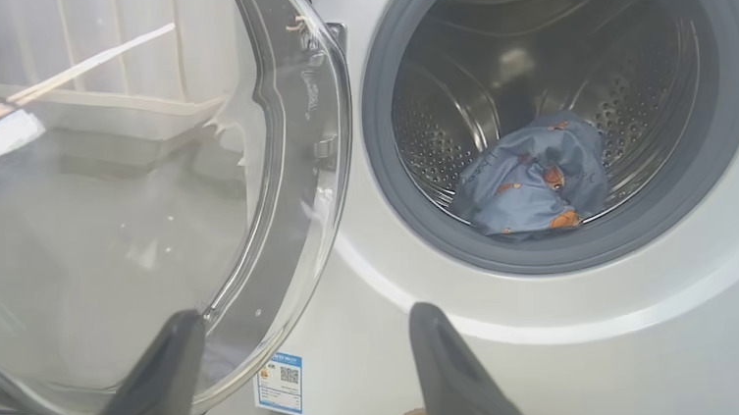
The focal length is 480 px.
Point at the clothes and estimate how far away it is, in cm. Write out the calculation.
Location: (530, 191)
Endpoints: (506, 134), (555, 229)
Apparent size = sqrt((555 - 506)^2 + (229 - 134)^2) = 107 px
Real size ≈ 12.3 cm
Distance = focal length * real size / apparent size = 480 * 12.3 / 107 = 55.2 cm
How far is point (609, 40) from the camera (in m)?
0.680
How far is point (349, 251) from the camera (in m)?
0.548
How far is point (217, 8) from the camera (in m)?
0.274
